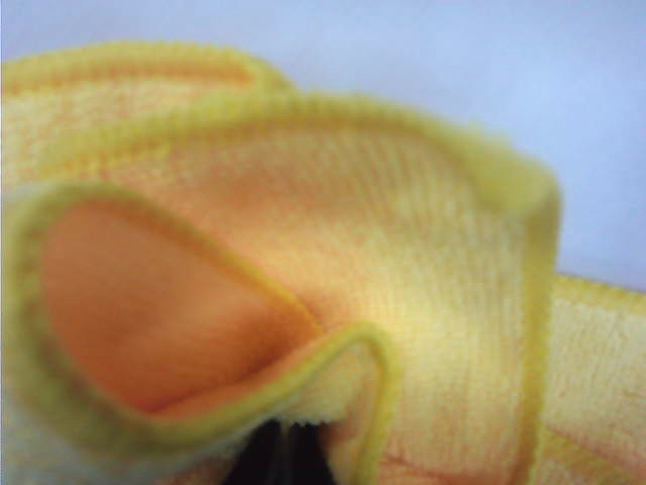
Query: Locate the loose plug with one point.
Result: no loose plug visible
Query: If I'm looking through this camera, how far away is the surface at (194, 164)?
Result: about 9.4 centimeters
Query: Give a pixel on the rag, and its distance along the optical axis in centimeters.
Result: (304, 273), 10.1 centimeters
